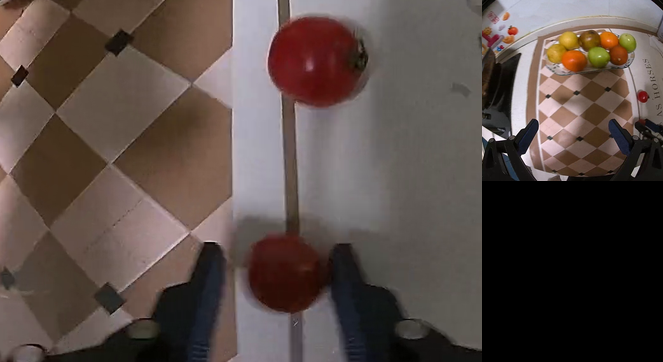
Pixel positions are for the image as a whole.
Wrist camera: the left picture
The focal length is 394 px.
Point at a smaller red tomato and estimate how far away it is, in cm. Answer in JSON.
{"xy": [287, 275], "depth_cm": 11.6}
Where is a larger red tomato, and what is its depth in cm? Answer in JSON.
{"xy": [317, 61], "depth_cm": 12.0}
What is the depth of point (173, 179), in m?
0.155
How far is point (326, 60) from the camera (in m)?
0.120
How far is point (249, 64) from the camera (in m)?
0.154
